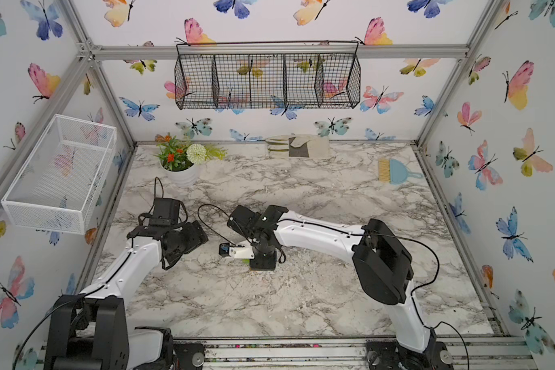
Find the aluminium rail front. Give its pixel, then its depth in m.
(348, 356), 0.765 m
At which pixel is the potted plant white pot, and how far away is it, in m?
(188, 176), 1.047 m
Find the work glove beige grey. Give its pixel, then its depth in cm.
(312, 146), 122.6 cm
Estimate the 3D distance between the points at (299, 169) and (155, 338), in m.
0.729
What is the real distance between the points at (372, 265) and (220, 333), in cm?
49.9
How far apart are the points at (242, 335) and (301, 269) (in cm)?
24.4
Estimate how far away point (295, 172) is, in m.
1.145
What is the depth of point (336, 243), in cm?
54.5
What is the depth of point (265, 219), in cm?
65.5
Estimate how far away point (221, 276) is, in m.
0.893
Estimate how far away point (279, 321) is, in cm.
81.7
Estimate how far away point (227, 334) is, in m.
0.796
